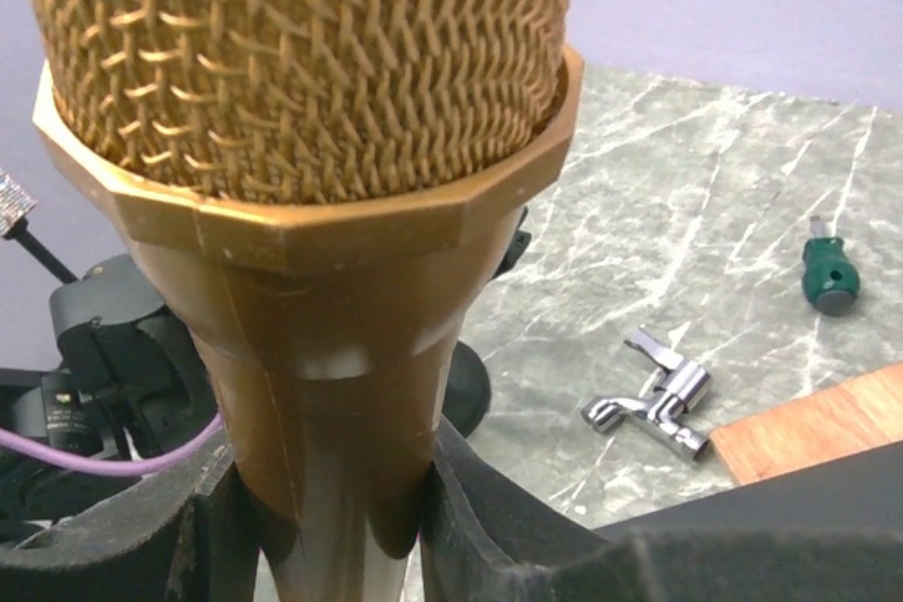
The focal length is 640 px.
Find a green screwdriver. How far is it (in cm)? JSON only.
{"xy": [829, 279], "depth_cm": 44.9}
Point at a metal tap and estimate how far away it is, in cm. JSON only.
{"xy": [682, 385], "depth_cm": 45.2}
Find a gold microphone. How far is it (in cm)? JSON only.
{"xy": [309, 136], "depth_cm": 5.2}
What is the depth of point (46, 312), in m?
0.702
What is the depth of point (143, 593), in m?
0.066
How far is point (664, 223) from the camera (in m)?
0.562
